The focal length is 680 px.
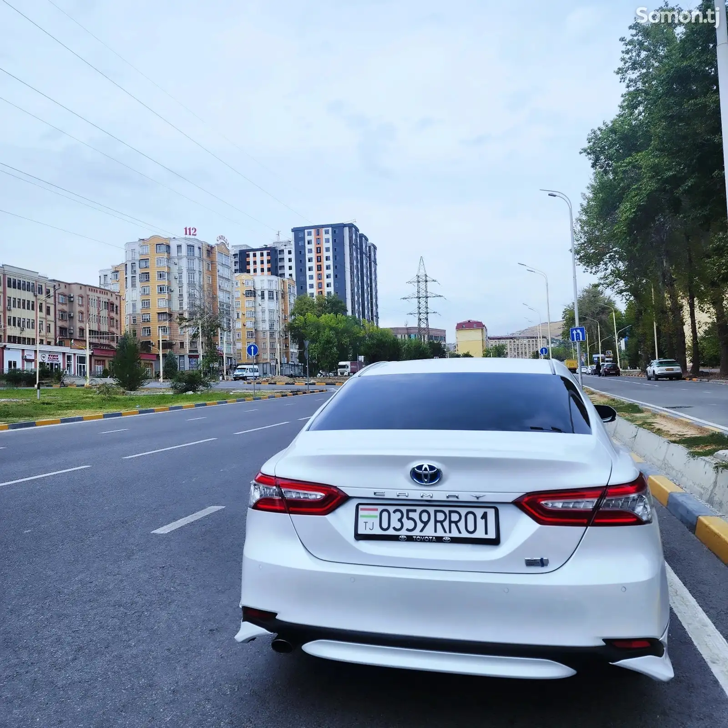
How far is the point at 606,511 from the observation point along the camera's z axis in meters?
2.55

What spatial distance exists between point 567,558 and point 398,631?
0.69 meters

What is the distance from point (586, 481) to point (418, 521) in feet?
2.15

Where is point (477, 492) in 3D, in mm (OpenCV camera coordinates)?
(435, 492, 2596)

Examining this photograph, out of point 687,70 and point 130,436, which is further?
point 687,70

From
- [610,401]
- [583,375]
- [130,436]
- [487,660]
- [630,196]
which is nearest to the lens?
[487,660]

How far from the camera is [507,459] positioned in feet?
8.60

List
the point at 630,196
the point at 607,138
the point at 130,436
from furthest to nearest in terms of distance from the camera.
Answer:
1. the point at 607,138
2. the point at 630,196
3. the point at 130,436

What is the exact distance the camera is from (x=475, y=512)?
2604 millimetres

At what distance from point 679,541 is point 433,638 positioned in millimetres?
3970

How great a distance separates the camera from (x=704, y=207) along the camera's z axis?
2697cm

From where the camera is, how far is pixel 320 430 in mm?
3285

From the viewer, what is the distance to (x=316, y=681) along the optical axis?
10.1 ft

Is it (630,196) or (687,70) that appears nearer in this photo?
(687,70)

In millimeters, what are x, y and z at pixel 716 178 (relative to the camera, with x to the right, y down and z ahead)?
(13107, -6904, 25266)

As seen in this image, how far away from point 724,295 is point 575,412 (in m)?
38.2

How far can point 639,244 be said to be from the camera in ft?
122

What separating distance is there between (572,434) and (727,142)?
8902 millimetres

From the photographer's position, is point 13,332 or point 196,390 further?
point 13,332

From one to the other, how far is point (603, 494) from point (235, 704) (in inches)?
68.3

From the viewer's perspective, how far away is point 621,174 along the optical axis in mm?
34250

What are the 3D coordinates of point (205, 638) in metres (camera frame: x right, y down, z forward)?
(-0.82, 1.43, 3.54)

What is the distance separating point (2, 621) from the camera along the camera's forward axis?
12.6ft
